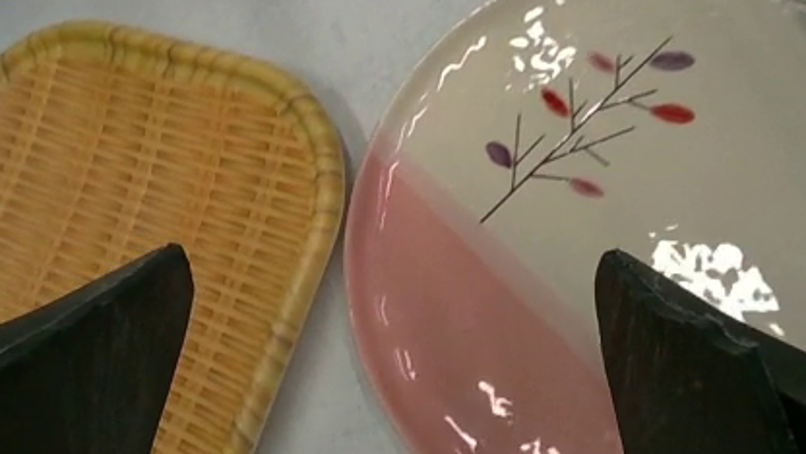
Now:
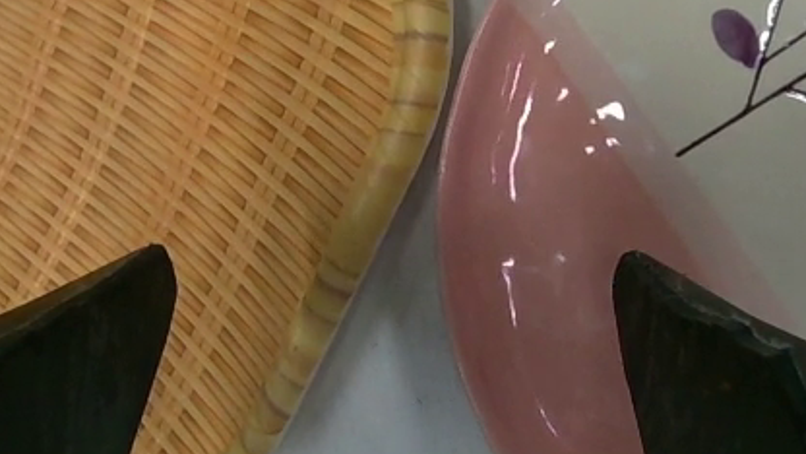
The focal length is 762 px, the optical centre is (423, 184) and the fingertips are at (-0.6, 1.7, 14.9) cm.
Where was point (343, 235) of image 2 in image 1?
[286, 301]
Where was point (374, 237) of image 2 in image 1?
[307, 299]
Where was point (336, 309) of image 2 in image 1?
[284, 354]
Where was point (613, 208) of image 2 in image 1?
[451, 258]
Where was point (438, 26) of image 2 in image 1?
[336, 167]
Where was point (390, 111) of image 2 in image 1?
[311, 221]
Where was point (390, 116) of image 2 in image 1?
[311, 223]
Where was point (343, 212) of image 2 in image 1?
[284, 290]
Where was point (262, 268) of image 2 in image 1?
[227, 350]
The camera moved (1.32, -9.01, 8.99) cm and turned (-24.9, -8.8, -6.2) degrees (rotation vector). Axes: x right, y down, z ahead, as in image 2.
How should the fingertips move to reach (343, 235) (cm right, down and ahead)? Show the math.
Same point in image 1: (286, 301)
Lens distortion: small
Corrected for the turn = (286, 301) rotated by (24.9, 8.8, 6.2) degrees = (410, -46)
Parallax in y = -46 - 235 = -281 px
Pixels from centre = -46 - 184 = -230 px
Depth = (focal length · move down - pixels from centre · move ahead) / parallax = (762 · (-9.01) - (-230) · 8.99) / (-281) = (-6865.62 - (-2067.7)) / (-281) = -4797.92 / (-281) = 17.1 cm
Right of the camera = (x - centre x) · depth / focal length = (343 - 423) · 17.1 / 762 = -1.8 cm
Down from the camera = (y - centre y) · depth / focal length = (235 - 184) · 17.1 / 762 = 1.1 cm
Offset = (right, down, depth) - fingertips = (-1.8, 1.1, 17.1) - (-0.6, 1.7, 14.9) = (-1.2, -0.6, 2.2) cm
Is that point where the fingertips would close? no
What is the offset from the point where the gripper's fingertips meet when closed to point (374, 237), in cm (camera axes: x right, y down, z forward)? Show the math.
Same point in image 1: (307, 299)
Lens distortion: small
Corrected for the turn = (307, 299) rotated by (24.9, 8.8, 6.2) degrees = (431, -46)
Parallax in y = -46 - 237 = -283 px
Pixels from centre = -46 - 184 = -230 px
Depth = (focal length · move down - pixels from centre · move ahead) / parallax = (762 · (-9.01) - (-230) · 8.99) / (-283) = (-6865.62 - (-2067.7)) / (-283) = -4797.92 / (-283) = 17.0 cm
Right of the camera = (x - centre x) · depth / focal length = (374 - 423) · 17.0 / 762 = -1.1 cm
Down from the camera = (y - centre y) · depth / focal length = (237 - 184) · 17.0 / 762 = 1.2 cm
Offset = (right, down, depth) - fingertips = (-1.1, 1.2, 17.0) - (-0.6, 1.7, 14.9) = (-0.5, -0.5, 2.1) cm
Is that point where the fingertips would close? no
